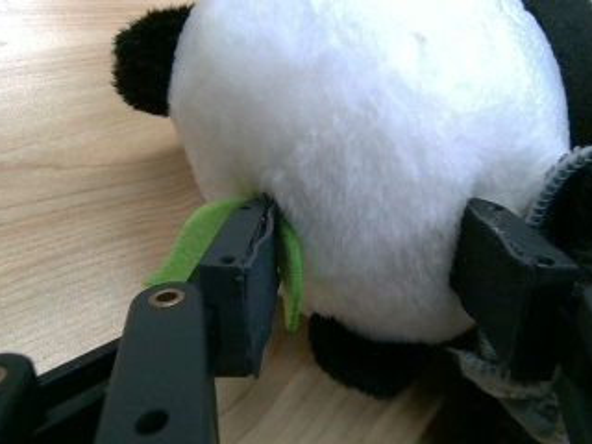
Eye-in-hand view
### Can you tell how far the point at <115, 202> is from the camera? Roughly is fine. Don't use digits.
fifteen centimetres

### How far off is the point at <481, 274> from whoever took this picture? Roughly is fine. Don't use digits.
eight centimetres

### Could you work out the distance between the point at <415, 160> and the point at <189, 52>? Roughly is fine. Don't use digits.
seven centimetres

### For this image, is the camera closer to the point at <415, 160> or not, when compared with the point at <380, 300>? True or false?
true

